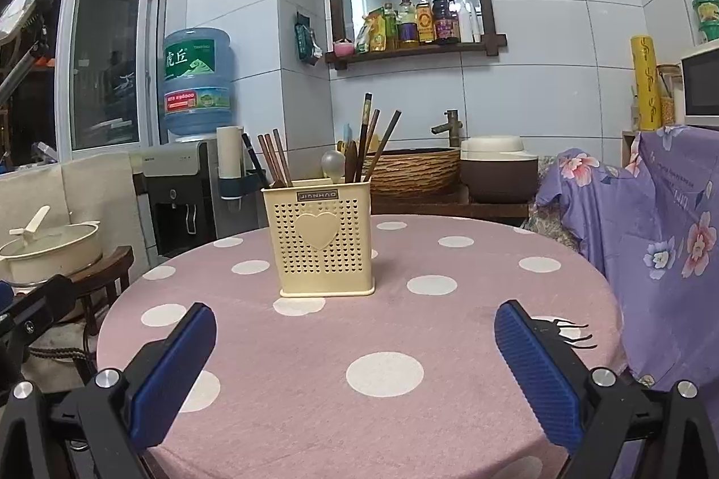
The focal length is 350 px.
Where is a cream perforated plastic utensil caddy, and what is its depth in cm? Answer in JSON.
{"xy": [318, 219], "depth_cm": 44.4}
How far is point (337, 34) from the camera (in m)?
1.434
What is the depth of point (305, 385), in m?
0.283
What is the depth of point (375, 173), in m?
1.093
